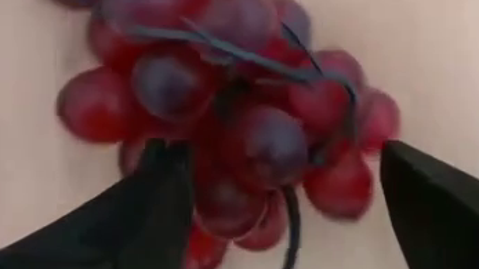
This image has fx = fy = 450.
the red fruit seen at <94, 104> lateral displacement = 4.8 cm left
